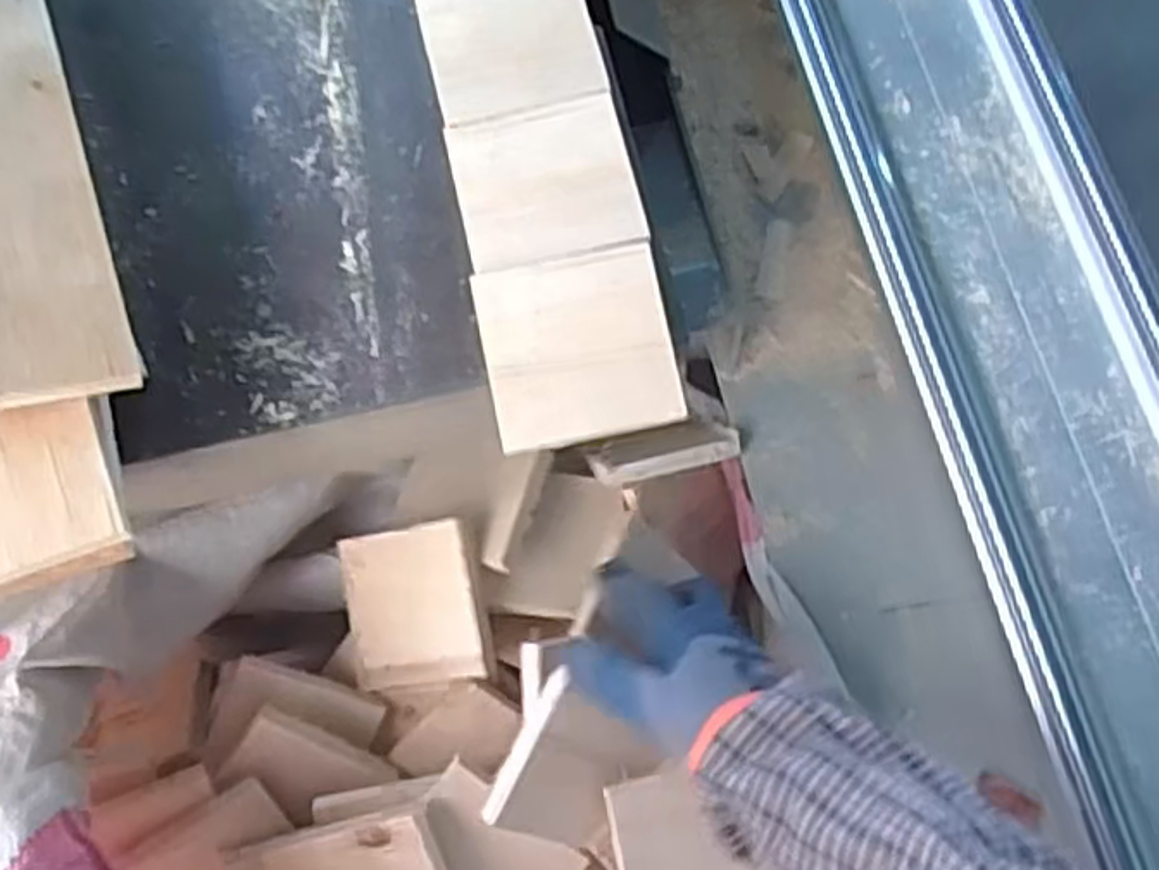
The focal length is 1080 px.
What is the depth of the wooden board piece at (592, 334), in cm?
53.1
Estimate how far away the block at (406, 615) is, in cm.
62.7
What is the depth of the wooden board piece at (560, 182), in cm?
56.0
